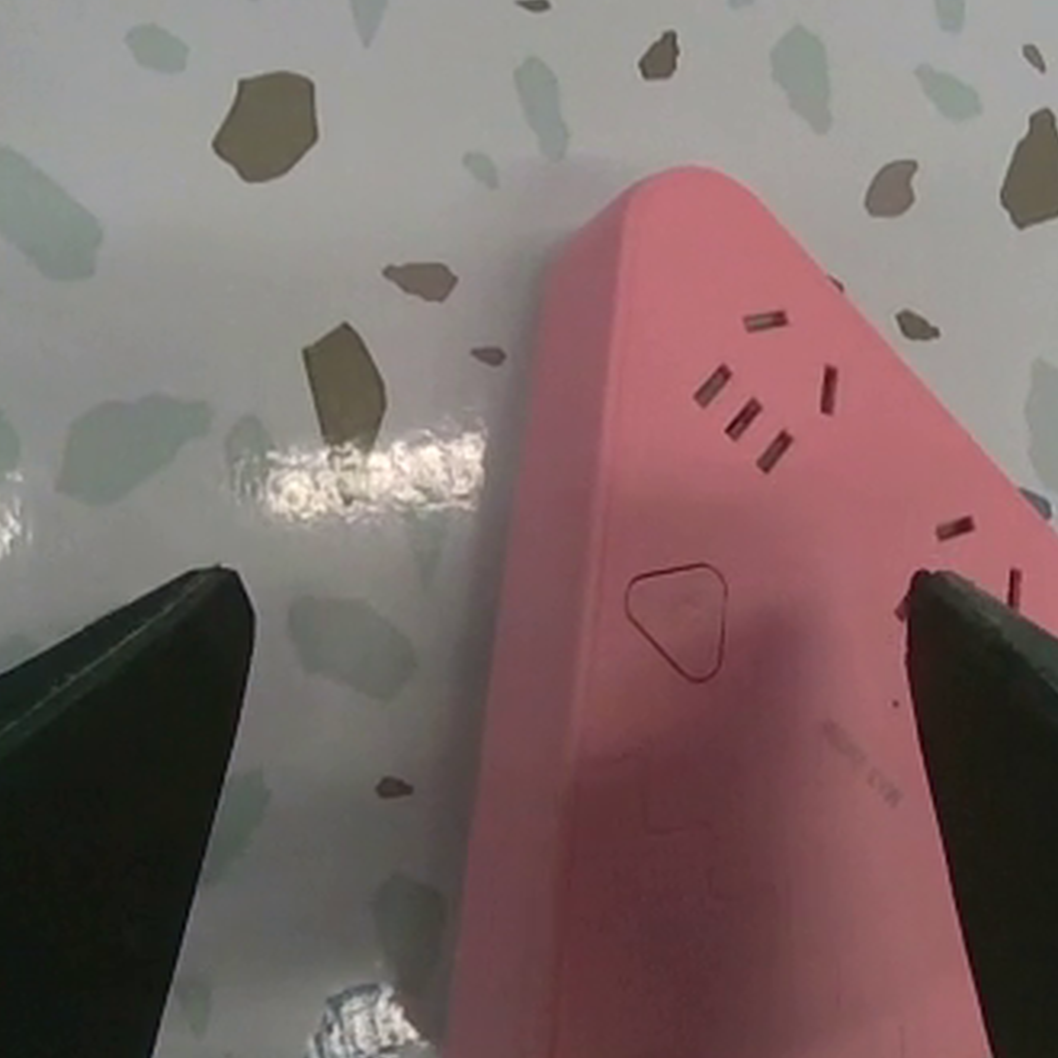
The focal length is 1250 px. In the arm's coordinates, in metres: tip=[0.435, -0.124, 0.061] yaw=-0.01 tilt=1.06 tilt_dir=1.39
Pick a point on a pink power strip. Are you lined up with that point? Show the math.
Pink power strip: pixel (710, 947)
Where the gripper would land if it went straight down: (555, 597)
Offset right in the image ≈ 0.018 m
Offset up in the image ≈ -0.042 m
Image right, in the arm's axes = (cos(yaw), sin(yaw)) = (cos(-0.01), sin(-0.01)) = (1.000, -0.010)
Image up, in the arm's axes = (-sin(yaw), cos(yaw)) = (0.010, 1.000)
Move = offset right · image right + offset up · image up = 0.018 · (1.000, -0.010) + (-0.042) · (0.010, 1.000) = (0.018, -0.042) m
Target = tip + move = (0.435, -0.124) + (0.018, -0.042) = (0.453, -0.166) m
Distance to move = √(0.018² + (-0.042)²) = 0.046 m
Lined up (within 0.02 m)? 0.046 ≥ 0.02, so no
